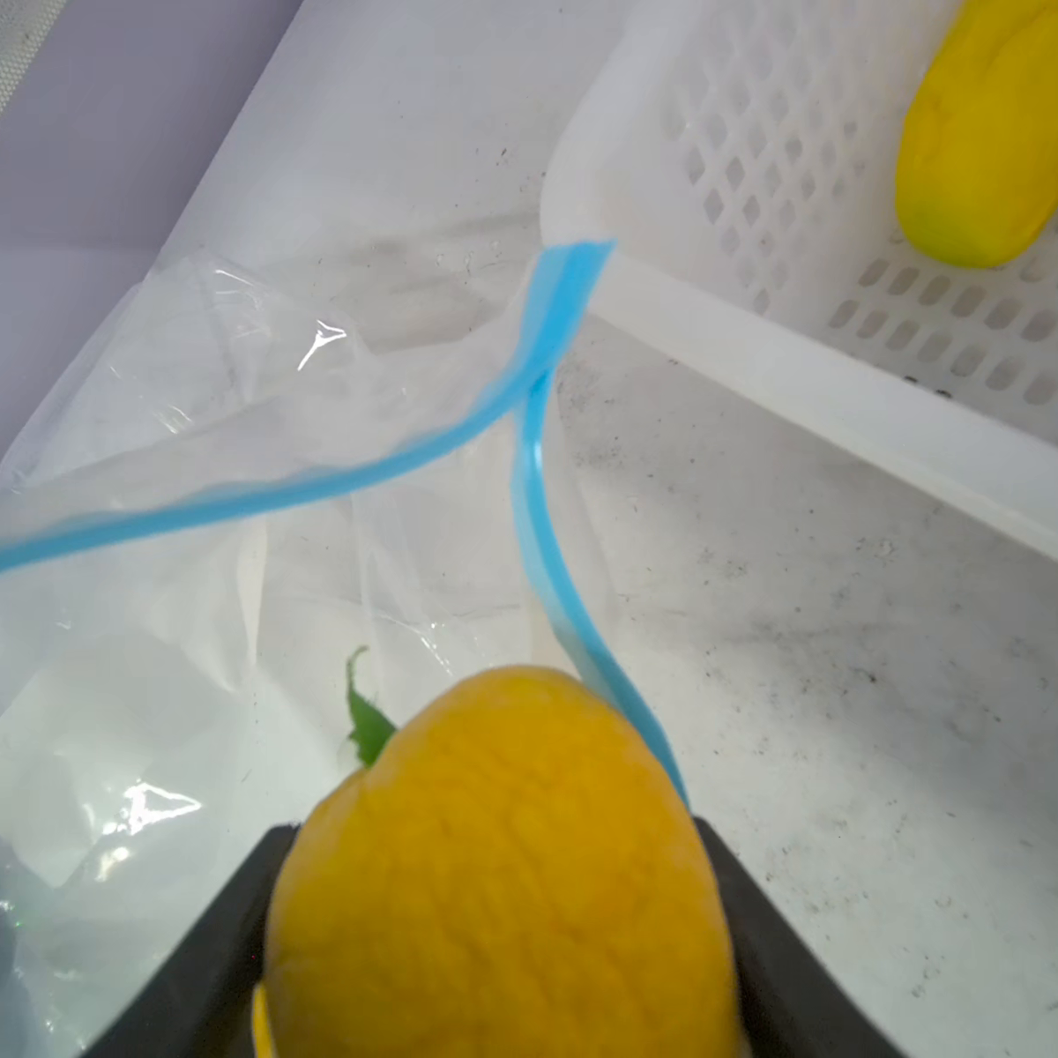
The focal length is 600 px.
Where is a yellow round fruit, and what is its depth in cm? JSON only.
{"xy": [494, 912], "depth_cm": 5.9}
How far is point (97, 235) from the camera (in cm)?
49.0
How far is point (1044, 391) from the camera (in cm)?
16.8
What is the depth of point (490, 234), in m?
0.301
